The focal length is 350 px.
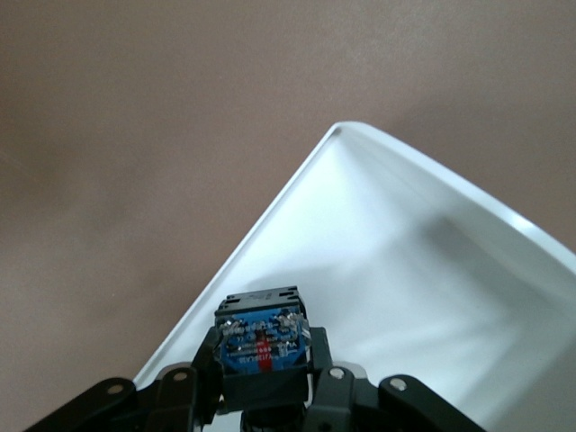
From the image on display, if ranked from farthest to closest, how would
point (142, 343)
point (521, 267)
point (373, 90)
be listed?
point (142, 343) → point (373, 90) → point (521, 267)

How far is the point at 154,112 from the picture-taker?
238mm

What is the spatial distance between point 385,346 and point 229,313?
0.336 feet

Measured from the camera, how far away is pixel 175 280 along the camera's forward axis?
0.252m

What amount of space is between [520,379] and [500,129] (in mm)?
162

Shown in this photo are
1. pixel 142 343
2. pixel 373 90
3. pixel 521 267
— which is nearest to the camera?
pixel 521 267

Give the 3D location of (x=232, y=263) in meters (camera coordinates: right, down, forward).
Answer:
(-0.027, 0.022, 0.167)

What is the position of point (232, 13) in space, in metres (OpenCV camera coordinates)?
(-0.038, -0.136, 0.231)

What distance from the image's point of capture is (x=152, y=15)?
23.1cm

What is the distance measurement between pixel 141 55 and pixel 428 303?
0.786ft

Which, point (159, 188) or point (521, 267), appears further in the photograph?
point (159, 188)

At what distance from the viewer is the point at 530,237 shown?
122 mm

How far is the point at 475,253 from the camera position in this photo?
7.00 inches

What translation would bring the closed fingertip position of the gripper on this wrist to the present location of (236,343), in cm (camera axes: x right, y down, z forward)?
(-0.9, -1.4, -3.7)

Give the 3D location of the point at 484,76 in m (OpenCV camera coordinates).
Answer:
(0.132, -0.096, 0.235)

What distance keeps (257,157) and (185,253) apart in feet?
0.280

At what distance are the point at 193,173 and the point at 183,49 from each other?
0.083 metres

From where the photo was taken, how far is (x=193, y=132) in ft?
0.787

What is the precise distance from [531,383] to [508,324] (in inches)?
1.95

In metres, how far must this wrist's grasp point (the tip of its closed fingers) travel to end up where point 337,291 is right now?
0.045

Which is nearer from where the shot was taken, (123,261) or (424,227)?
(424,227)

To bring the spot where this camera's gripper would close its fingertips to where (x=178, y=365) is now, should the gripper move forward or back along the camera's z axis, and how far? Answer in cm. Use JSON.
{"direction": "back", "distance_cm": 3.8}

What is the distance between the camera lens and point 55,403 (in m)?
0.265

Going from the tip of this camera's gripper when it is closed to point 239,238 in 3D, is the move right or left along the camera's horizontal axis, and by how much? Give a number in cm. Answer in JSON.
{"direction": "left", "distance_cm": 2.5}

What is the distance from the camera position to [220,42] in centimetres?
23.3

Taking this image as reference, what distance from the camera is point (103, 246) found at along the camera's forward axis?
0.249m

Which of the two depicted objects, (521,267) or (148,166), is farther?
(148,166)
